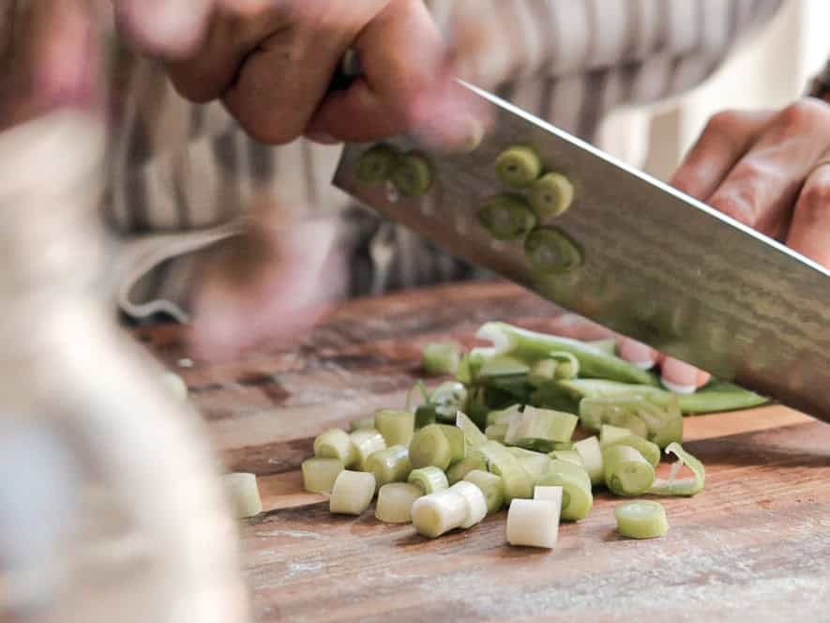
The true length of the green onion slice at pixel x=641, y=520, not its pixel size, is 0.5 inches.
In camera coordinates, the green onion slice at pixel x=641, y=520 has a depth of 16.7 inches.
